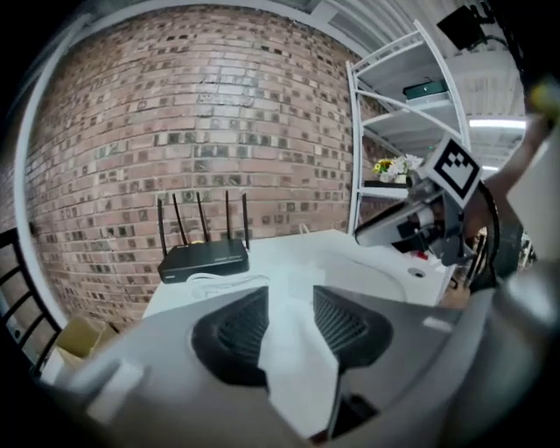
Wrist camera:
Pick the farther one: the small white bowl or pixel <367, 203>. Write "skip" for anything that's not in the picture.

skip

